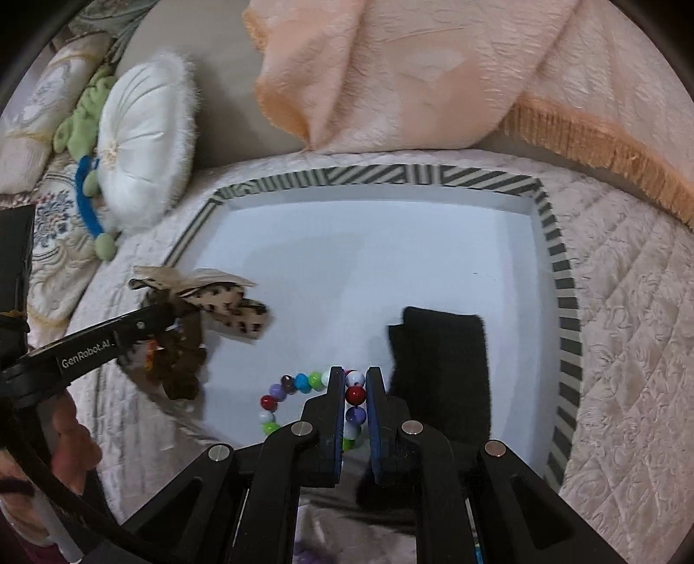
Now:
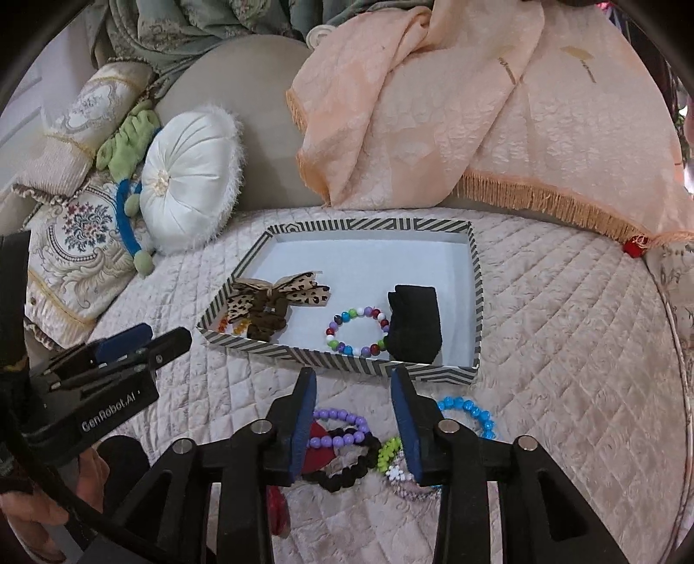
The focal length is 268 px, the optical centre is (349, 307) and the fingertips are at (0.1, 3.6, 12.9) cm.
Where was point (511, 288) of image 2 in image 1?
[603, 315]
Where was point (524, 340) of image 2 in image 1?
[613, 427]
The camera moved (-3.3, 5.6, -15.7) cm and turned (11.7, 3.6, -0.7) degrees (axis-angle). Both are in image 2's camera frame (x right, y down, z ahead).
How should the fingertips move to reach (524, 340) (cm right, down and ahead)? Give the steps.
Same point in image 1: (613, 427)
Lens distortion: too large to triangulate
Depth ~ 23.6 cm
Right of the camera ~ 18.3 cm
Down from the camera ~ 3.4 cm
Offset = (right, down, depth) - fingertips = (18.3, 3.4, 23.6) - (0.1, 3.6, 12.9) = (18.2, -0.2, 10.7) cm
Between the fingers? no
